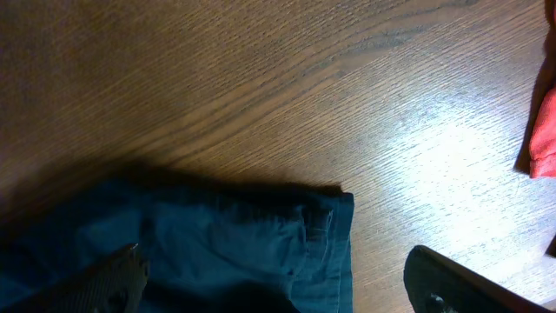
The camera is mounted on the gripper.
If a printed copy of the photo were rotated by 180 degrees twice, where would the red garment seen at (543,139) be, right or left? right
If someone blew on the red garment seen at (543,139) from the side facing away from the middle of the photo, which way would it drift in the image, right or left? left
